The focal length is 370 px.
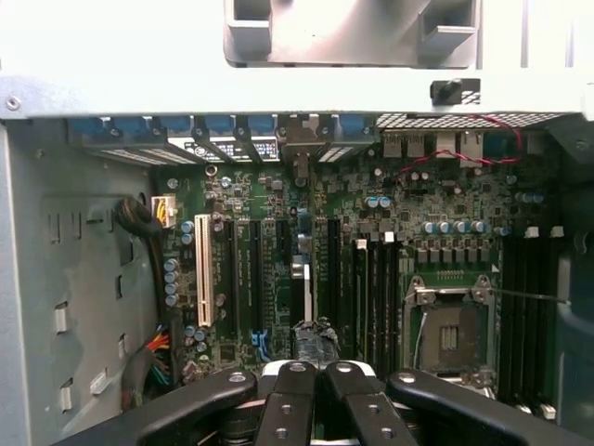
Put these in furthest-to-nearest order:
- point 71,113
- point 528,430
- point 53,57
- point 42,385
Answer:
point 53,57 > point 42,385 > point 71,113 > point 528,430

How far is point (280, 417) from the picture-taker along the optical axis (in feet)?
0.266

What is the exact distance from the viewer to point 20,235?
14.7 cm

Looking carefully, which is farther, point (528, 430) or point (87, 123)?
point (87, 123)

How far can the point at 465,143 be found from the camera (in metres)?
0.261

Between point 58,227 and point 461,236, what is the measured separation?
0.904ft

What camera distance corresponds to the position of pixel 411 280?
0.972 ft

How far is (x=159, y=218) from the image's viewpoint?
0.253 m

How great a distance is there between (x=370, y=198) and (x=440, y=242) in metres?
0.068

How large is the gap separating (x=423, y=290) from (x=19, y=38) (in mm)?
378

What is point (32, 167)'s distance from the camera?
154 mm

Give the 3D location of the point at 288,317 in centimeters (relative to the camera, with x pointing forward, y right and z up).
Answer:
(29.6, -0.6, -7.3)

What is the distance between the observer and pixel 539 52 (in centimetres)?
30.5

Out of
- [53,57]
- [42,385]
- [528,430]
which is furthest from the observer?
[53,57]

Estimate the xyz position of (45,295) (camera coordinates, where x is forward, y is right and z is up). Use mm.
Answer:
(161, -112, -31)

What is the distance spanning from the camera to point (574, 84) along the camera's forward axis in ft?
0.460

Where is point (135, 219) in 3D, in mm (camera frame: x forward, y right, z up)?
(225, -99, 5)

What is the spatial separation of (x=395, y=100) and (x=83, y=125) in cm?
14.1

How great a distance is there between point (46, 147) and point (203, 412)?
0.142 meters

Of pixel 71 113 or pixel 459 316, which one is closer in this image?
pixel 71 113

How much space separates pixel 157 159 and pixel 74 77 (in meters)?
0.103

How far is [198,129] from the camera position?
0.176m
